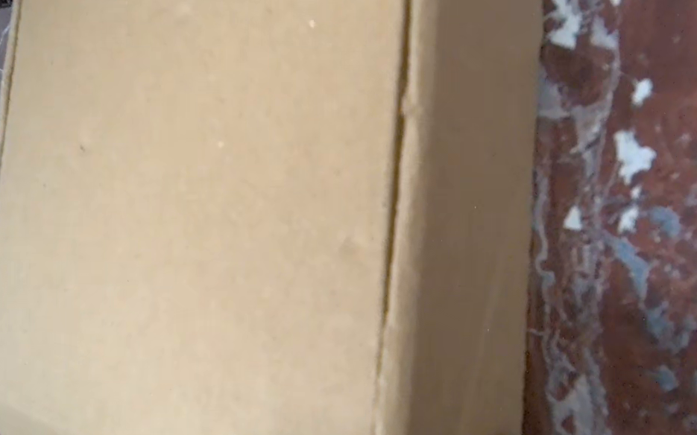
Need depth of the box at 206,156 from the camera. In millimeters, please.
99 millimeters

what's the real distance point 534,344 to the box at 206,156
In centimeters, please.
7.6 centimeters

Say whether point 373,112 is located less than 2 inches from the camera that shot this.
no

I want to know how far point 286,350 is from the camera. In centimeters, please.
8.1 centimeters

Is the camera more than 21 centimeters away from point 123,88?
no

